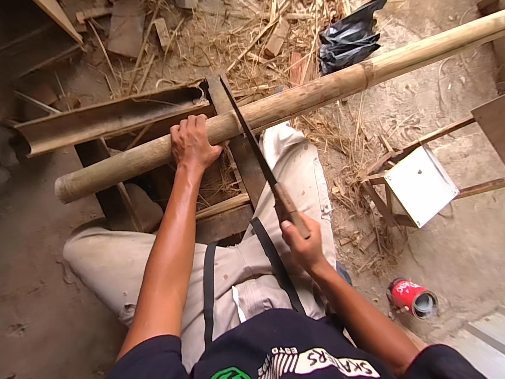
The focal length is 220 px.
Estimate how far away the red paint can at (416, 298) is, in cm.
115.2
